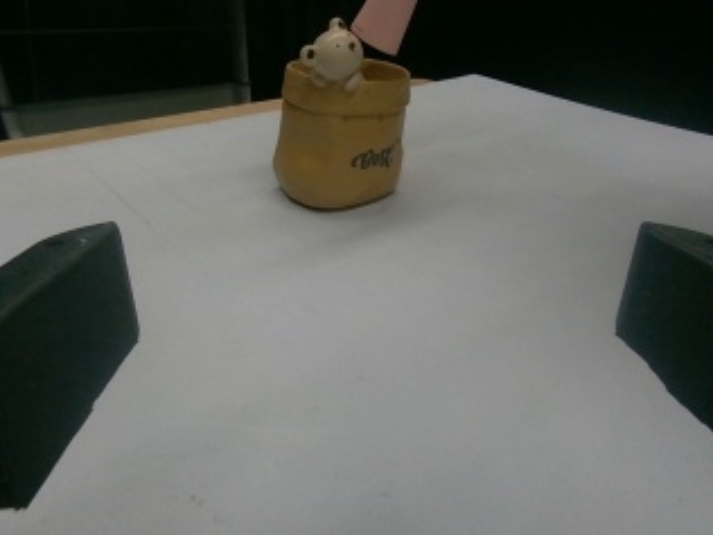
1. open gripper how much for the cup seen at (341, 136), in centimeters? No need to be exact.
~7 cm
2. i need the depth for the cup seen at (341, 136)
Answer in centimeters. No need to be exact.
~28 cm
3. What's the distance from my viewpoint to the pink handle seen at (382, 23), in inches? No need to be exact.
~10 in
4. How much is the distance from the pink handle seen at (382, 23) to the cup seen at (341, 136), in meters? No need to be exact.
~0.06 m
